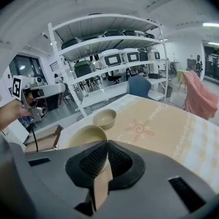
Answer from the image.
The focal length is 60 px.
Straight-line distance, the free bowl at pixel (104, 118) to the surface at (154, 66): 80.7 in.
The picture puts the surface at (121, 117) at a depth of 13.3 in.
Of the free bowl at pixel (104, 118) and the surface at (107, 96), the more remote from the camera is the surface at (107, 96).
